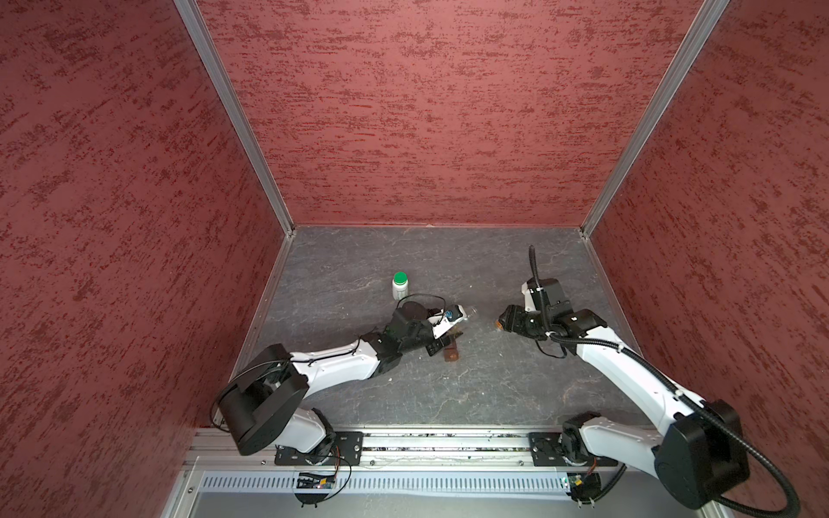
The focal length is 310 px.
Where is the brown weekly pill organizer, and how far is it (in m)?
(450, 352), 0.901 m
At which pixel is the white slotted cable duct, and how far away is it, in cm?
(355, 480), 72.7 cm
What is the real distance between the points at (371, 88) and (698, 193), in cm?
87.8
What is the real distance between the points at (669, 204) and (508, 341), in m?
0.586
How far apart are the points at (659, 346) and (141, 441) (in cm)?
127.7
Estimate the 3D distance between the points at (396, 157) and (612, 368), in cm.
82.4
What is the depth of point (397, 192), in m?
1.138
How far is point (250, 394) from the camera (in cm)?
45.7
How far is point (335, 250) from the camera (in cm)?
117.1
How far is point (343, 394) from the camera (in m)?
0.845
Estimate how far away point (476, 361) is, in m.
0.906
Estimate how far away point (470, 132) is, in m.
0.950
